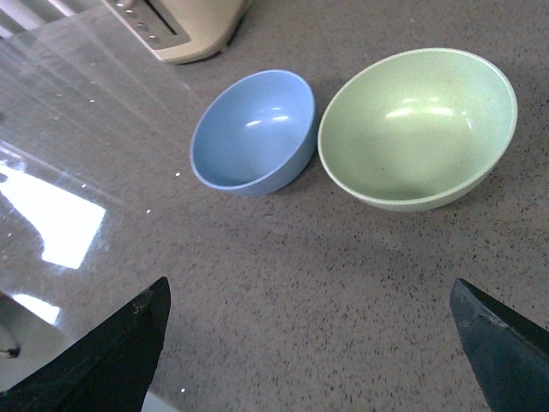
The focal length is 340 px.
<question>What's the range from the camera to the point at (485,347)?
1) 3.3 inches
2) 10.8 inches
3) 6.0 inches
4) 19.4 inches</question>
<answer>1) 3.3 inches</answer>
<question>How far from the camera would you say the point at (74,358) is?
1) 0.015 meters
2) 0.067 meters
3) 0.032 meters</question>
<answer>2) 0.067 meters</answer>
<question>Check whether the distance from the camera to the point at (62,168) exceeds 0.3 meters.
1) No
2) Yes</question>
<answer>2) Yes</answer>
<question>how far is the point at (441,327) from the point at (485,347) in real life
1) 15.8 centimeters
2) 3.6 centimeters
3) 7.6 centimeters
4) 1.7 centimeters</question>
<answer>1) 15.8 centimeters</answer>
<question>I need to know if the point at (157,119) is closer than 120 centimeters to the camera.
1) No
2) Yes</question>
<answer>2) Yes</answer>
